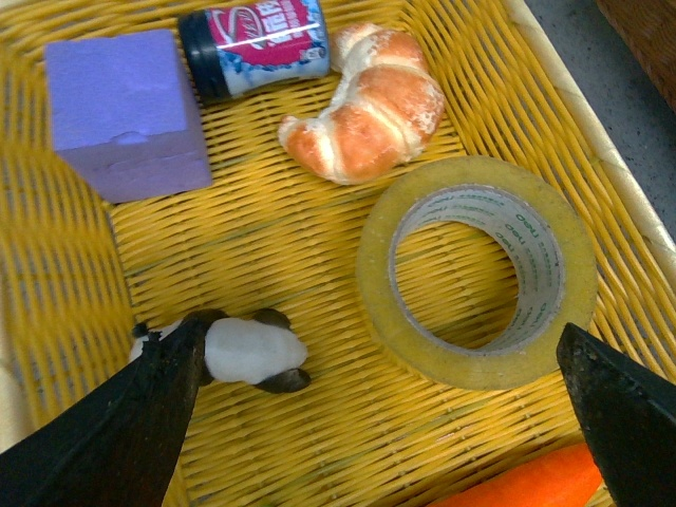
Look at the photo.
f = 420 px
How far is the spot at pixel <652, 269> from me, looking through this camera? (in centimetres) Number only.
20.1
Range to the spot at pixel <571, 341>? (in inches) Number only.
3.8
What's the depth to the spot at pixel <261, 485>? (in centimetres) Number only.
20.8
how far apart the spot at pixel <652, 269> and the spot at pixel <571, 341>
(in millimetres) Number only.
144
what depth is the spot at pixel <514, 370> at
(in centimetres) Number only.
18.3
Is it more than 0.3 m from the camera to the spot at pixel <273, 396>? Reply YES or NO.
NO
